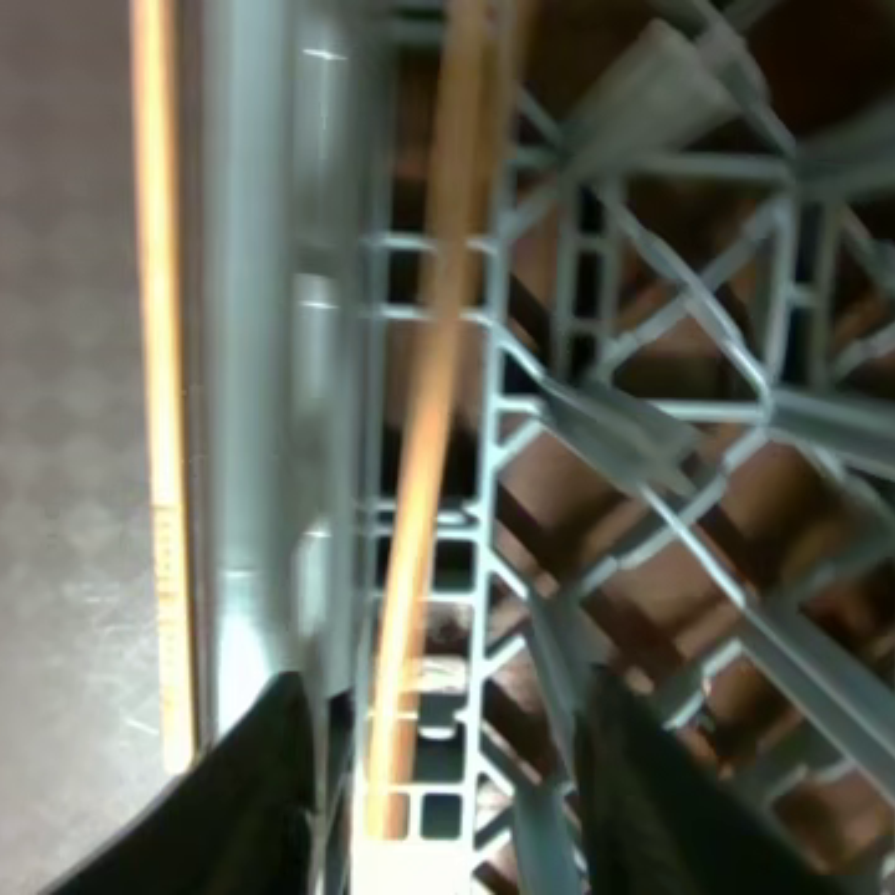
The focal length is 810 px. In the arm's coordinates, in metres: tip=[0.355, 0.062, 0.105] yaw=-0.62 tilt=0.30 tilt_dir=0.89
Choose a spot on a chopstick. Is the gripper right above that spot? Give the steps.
Chopstick: at (426, 448)
Where the gripper would land: (424, 541)
Error right in the image ≈ 0.000 m
Error up in the image ≈ 0.022 m
Image right, in the arm's axes = (cos(yaw), sin(yaw)) = (cos(-0.62), sin(-0.62)) = (0.814, -0.581)
Image up, in the arm's axes = (-sin(yaw), cos(yaw)) = (0.581, 0.814)
Move = error right × image right + error up × image up = 0.000 × (0.814, -0.581) + 0.022 × (0.581, 0.814) = (0.013, 0.018) m
Target = tip + move = (0.355, 0.062) + (0.013, 0.018) = (0.368, 0.080) m
Distance to move = √(0.013² + 0.018²) = 0.022 m
Lined up (within 0.02 m)? 0.022 ≥ 0.02, so no
